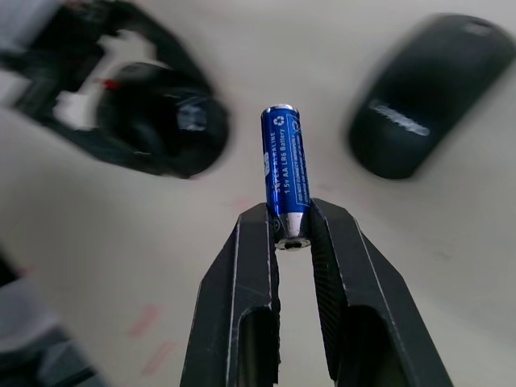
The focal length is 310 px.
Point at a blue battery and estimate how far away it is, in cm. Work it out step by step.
Position in the image: (284, 172)
Edges: (265, 179), (306, 174)
Size in the image = sqrt((306 - 265)^2 + (179 - 174)^2) = 41 px
True size: about 1.3 cm
Distance from the camera = focal length * true size / size in the image = 310 * 1.3 / 41 = 9.8 cm
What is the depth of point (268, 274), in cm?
6.3
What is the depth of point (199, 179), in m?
0.191
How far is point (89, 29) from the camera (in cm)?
15.7
